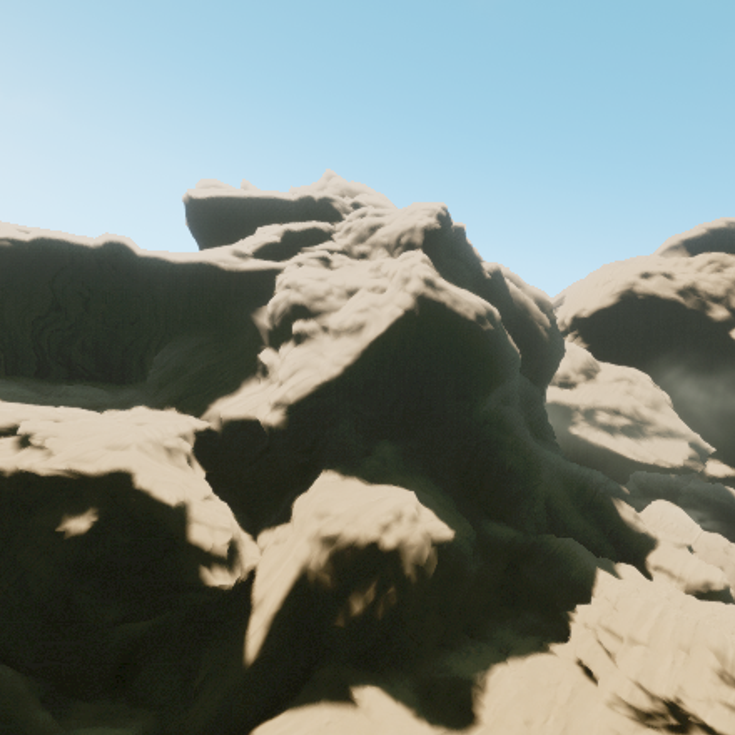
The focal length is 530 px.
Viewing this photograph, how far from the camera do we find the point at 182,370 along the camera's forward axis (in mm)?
41684

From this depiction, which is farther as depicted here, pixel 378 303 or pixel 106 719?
pixel 378 303

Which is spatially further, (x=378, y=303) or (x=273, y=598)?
(x=378, y=303)

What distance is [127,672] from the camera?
1176 inches

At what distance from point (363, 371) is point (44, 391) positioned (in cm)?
2228

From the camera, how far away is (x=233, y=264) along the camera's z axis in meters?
47.3

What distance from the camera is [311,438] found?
35.7 m

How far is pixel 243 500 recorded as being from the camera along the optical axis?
3602 centimetres

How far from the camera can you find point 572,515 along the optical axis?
45725mm

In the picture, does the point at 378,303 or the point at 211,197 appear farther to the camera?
the point at 211,197

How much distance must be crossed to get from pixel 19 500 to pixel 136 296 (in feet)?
77.8

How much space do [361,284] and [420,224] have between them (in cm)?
1124

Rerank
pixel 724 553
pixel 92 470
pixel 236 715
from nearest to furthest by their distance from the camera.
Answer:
pixel 236 715
pixel 92 470
pixel 724 553

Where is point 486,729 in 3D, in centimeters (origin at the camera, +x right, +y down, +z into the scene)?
(551, 1641, 2390)

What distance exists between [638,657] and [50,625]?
91.7 feet

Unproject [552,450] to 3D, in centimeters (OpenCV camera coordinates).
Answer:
(2044, 904, 5677)

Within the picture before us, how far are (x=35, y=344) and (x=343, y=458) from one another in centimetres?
2667

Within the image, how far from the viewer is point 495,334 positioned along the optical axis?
147 feet

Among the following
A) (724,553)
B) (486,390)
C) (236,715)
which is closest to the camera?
(236,715)

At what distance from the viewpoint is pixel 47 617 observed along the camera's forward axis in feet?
87.3

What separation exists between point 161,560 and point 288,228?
36.4 meters

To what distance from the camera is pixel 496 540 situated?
35.4m

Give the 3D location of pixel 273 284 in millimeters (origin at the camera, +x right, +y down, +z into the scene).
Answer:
(-8155, -7455, 49197)
